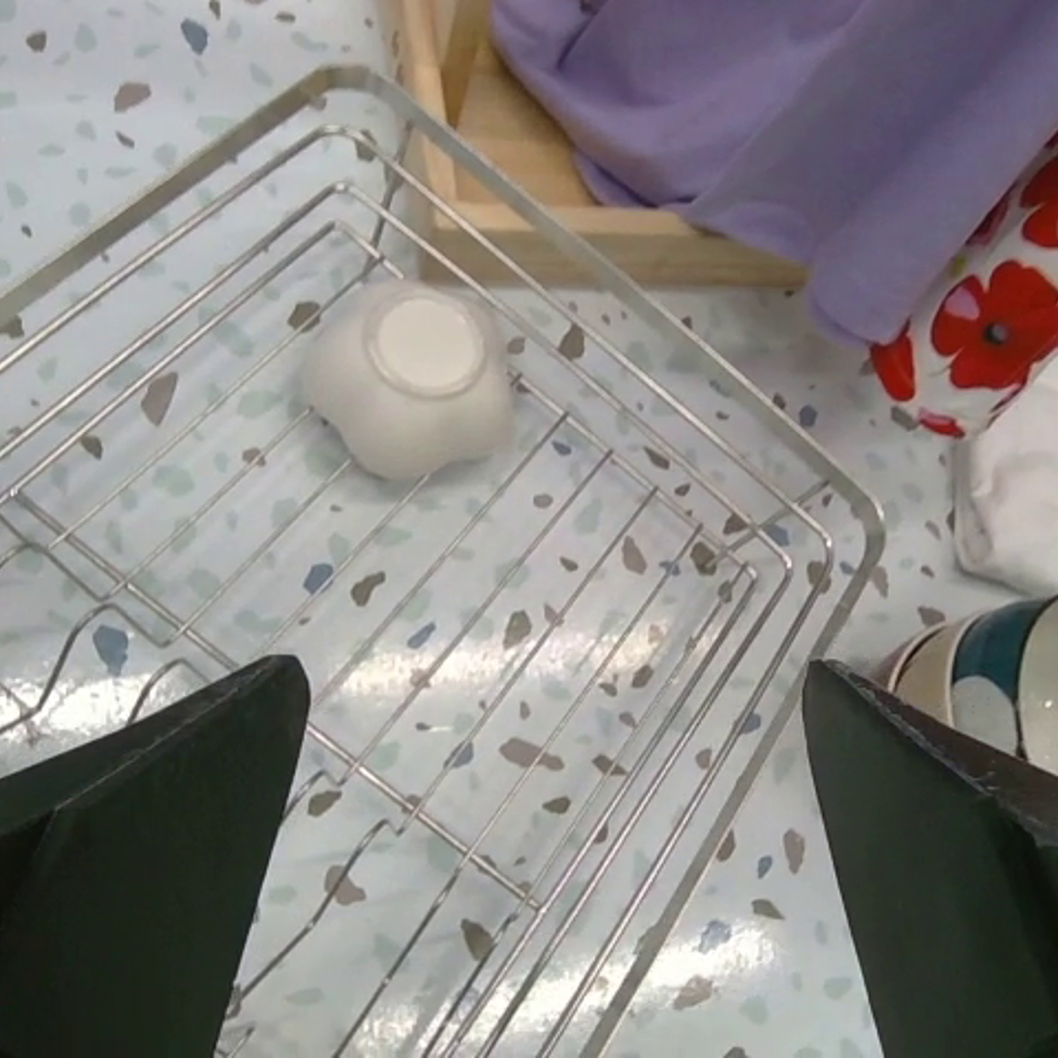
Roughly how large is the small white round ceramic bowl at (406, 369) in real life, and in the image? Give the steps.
Physical size ≈ 9.0 cm
Opposite edges: (313, 407), (504, 346)
Size in pixels = √((504 − 313)² + (407 − 346)²) = 201 px
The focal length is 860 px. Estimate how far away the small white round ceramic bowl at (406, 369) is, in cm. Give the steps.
Distance from the camera = focal length × physical size / size in pixels = 860 × 9.0 / 201 = 38.5 cm
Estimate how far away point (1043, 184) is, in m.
0.329
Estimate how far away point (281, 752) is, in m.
0.136
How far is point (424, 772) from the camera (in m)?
0.386
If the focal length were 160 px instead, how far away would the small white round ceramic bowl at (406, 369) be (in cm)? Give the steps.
Distance from the camera = focal length × physical size / size in pixels = 160 × 9.0 / 201 = 7.2 cm
